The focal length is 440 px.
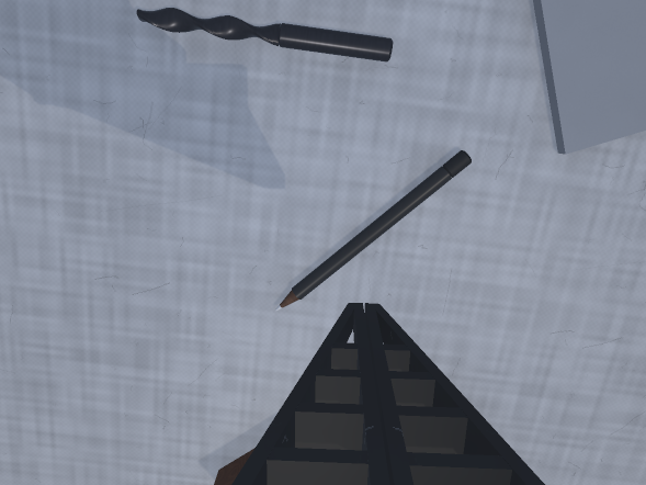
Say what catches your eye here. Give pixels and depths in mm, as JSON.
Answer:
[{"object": "pen", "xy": [378, 227], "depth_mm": 221}, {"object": "tile", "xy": [607, 57], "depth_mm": 198}]

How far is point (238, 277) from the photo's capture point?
0.782ft

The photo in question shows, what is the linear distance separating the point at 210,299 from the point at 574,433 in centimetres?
22.9

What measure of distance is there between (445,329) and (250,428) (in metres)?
0.131

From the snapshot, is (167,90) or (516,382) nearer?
(167,90)

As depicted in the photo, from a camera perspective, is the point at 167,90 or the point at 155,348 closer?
the point at 167,90

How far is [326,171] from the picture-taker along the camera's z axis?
8.73 inches

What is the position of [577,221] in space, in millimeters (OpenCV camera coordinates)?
(132, -11, 226)

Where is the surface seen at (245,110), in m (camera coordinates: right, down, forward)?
(-0.038, -0.065, 0.215)

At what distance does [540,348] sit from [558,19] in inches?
6.61

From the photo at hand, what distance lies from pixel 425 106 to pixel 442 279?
0.090 m

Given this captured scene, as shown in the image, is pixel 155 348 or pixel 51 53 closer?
pixel 51 53

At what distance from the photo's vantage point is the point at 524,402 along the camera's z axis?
0.256 meters

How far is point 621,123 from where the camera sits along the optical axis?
20.5cm

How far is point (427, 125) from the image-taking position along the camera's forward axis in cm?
21.5

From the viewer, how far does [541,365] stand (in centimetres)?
24.9

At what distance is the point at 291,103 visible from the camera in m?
0.213

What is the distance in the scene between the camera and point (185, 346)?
251mm
